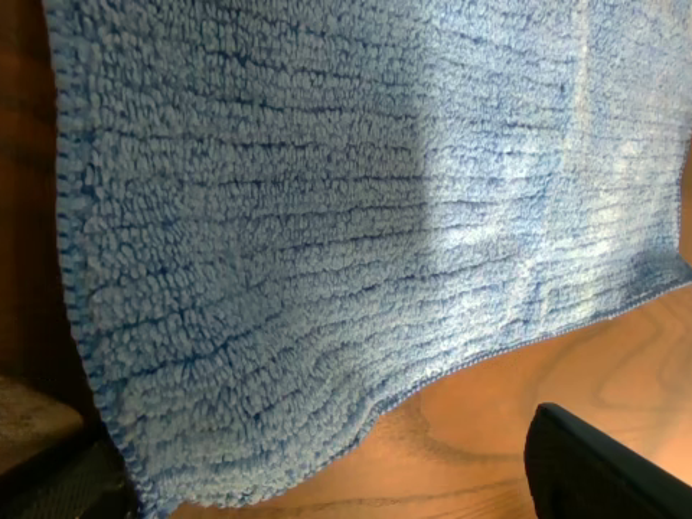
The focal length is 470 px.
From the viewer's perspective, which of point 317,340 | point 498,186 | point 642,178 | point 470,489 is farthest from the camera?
point 642,178

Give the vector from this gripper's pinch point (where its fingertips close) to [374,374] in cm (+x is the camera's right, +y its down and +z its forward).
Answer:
(1.1, -0.1, 3.9)

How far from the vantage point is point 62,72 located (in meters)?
0.068

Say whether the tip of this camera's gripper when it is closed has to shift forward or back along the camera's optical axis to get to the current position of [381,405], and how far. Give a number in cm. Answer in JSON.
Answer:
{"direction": "forward", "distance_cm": 4.5}

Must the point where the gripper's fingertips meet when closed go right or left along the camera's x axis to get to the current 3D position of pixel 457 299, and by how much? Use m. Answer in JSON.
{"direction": "right", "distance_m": 0.039}

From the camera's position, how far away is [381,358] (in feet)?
0.446

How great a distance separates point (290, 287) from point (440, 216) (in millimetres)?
55

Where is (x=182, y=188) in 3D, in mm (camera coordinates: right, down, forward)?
(-29, -13, 83)

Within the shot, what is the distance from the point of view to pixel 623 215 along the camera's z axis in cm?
22.7

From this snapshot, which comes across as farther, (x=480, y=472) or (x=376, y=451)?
(x=480, y=472)

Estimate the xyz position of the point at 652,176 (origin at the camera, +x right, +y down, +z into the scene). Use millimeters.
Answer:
(156, -42, 239)

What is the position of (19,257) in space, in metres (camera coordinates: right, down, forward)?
(-0.052, 0.000, 0.074)

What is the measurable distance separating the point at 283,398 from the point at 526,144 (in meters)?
0.115

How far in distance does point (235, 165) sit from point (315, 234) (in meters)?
0.026

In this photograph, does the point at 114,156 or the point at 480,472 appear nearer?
the point at 114,156

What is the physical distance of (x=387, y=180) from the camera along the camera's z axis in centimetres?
12.0

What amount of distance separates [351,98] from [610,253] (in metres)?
0.182

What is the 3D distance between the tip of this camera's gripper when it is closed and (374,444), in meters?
0.064

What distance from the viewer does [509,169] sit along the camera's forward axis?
0.154 m

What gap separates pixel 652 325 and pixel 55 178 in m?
0.365

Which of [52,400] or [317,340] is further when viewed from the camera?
[317,340]

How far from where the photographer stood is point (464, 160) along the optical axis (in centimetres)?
13.8

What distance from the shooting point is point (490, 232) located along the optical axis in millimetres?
157

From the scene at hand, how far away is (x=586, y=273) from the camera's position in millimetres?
219

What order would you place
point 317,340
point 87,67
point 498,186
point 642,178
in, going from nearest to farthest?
point 87,67 → point 317,340 → point 498,186 → point 642,178

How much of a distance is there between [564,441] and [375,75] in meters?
0.085

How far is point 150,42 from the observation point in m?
0.075
